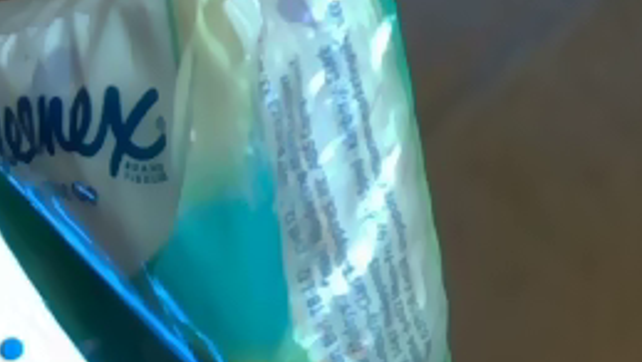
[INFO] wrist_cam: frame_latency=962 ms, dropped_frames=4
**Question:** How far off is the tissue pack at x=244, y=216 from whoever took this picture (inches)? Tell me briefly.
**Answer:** Maybe 2.7 inches.

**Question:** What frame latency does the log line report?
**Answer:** 962 ms

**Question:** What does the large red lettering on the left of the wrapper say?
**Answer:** The large lettering is dark blue, not red, and its visible part reads "eenex", from Kleenex.

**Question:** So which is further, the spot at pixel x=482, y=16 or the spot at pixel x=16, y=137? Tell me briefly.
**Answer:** The more distant is the spot at pixel x=482, y=16.

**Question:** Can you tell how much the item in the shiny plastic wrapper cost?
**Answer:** No, I can't tell its price from this photo.

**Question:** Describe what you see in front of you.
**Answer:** I see a close-up of a Kleenex tissue pack in shiny plastic, with white and blue-green areas and blurry small print on its side. At the lower left there is a dark area with a bright blue edge and a white corner with blue marks. The background on the right is a plain, blurry brown.

